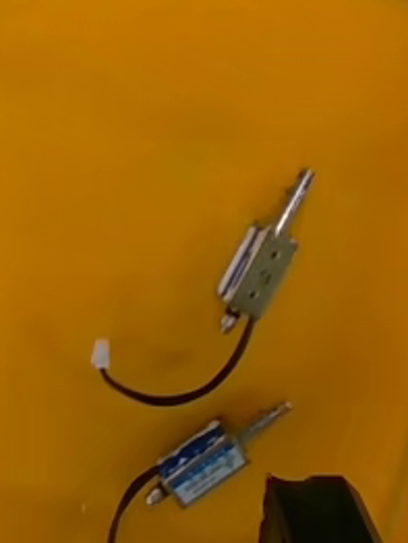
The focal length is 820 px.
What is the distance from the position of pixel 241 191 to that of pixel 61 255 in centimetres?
6.8

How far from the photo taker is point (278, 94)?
0.289 metres

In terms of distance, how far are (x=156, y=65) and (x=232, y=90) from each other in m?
0.029

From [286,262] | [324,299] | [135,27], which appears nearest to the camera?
[135,27]

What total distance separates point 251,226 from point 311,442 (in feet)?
0.288

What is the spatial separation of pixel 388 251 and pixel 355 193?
0.086ft

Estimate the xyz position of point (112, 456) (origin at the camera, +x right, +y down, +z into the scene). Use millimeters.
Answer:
(-34, 66, 309)

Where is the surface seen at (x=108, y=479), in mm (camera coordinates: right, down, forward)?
(-35, 74, 311)

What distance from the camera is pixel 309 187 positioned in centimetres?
29.9

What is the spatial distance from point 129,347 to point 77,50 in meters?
0.107

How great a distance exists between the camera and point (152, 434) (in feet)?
1.020

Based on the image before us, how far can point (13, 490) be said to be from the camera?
30.2 centimetres

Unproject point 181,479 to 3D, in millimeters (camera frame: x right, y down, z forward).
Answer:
(-9, 71, 302)

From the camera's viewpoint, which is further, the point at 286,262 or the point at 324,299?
the point at 324,299

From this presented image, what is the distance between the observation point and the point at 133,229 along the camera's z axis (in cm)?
28.8

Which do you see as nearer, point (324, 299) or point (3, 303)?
point (3, 303)

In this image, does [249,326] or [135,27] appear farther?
[249,326]

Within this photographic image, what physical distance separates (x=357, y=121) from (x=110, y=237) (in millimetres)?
98

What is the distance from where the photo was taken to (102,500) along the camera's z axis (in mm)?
313

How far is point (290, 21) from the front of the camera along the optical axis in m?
0.283

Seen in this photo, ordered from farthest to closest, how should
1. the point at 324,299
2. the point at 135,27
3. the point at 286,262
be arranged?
the point at 324,299, the point at 286,262, the point at 135,27

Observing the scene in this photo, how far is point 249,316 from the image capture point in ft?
0.969

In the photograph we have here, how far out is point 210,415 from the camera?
12.41 inches
